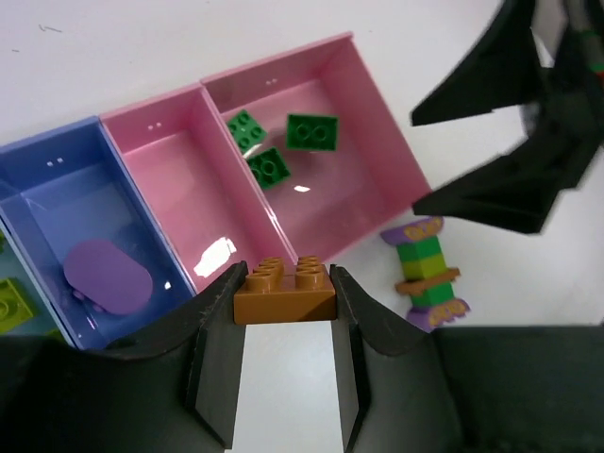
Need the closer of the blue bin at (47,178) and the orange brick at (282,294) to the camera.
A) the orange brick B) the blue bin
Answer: A
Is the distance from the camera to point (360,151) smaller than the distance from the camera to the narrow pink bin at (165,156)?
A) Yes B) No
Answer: B
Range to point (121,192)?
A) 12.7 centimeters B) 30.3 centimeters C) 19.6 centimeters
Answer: B
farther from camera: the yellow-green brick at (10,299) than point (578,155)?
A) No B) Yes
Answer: B
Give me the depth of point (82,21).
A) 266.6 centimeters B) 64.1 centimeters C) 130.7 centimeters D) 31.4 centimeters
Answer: D
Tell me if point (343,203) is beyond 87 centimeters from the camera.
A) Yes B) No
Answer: B
